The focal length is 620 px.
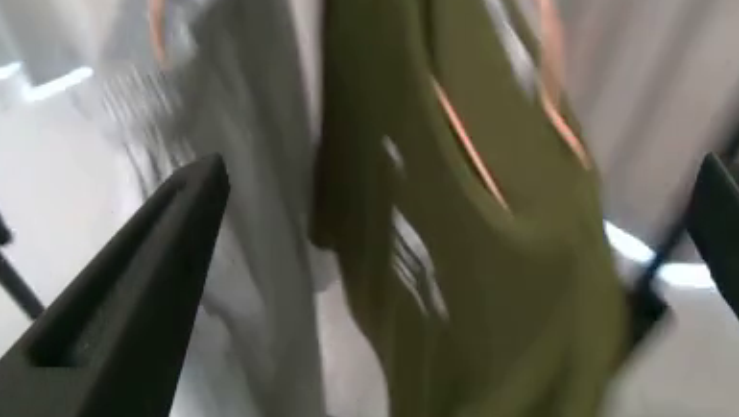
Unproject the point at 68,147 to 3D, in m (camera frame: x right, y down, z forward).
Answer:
(-0.728, -0.150, 1.552)

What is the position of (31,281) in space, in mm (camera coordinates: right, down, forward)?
(-690, 149, 1321)

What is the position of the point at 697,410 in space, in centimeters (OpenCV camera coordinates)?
(66.3, 40.8, 121.0)

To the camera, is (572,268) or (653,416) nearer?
(572,268)

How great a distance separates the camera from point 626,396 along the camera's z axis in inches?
47.40

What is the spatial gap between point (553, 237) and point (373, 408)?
3.213ft

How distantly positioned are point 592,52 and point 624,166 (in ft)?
0.977

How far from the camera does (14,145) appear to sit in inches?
61.06

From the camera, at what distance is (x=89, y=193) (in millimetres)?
1467

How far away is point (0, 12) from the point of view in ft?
4.911

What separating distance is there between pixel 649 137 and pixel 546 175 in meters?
1.041

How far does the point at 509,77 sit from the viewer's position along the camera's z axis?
28.3 cm

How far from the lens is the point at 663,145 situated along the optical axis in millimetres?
1187

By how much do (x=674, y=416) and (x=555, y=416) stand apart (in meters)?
1.090

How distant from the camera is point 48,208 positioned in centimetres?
143.7

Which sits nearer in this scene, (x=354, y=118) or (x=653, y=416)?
(x=354, y=118)

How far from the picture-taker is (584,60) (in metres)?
1.058

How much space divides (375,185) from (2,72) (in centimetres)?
157.7

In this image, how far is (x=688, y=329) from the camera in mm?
1308

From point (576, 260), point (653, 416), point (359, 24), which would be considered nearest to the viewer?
point (576, 260)

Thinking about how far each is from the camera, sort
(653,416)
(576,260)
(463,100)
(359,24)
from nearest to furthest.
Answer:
(576,260), (463,100), (359,24), (653,416)
